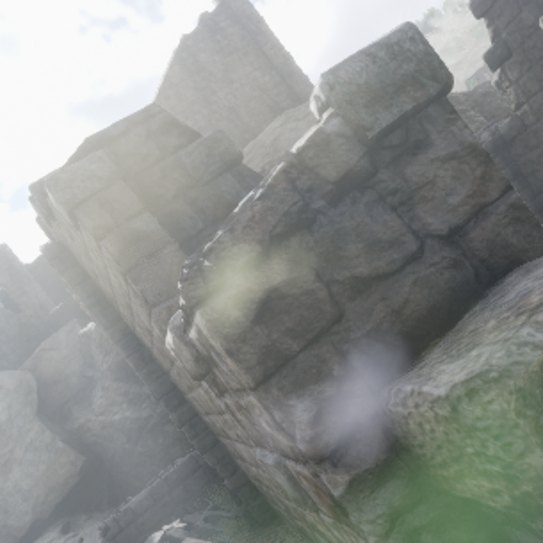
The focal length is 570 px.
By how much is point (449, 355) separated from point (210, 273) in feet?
2.61

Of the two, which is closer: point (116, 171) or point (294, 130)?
point (116, 171)

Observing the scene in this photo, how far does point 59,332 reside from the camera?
75.6ft

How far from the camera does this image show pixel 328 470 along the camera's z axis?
1.82m

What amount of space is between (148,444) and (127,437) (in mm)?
793

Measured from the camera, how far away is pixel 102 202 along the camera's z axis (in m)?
6.44

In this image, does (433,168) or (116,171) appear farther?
(116,171)

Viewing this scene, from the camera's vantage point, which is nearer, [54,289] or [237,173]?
[237,173]

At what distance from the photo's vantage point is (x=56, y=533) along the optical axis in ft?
55.2

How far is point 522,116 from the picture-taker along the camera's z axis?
1279cm

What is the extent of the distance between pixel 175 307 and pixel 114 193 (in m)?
1.54

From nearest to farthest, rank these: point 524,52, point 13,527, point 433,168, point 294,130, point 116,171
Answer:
1. point 433,168
2. point 116,171
3. point 524,52
4. point 13,527
5. point 294,130

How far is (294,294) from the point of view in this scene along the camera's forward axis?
1931 mm

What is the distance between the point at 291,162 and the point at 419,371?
0.85 metres

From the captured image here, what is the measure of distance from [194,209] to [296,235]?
4957 mm

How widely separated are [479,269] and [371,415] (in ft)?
2.29

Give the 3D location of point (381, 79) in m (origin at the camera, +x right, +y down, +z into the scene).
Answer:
(0.41, -0.69, 2.17)

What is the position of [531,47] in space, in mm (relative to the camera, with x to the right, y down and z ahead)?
(5167, -4385, 11737)

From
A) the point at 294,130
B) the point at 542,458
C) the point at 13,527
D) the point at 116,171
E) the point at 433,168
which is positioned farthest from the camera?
the point at 294,130

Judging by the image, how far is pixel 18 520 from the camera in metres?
18.5

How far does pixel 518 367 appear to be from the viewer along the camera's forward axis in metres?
1.26

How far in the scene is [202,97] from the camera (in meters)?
33.2

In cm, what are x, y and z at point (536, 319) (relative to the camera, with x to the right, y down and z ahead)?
(65, 12, 137)
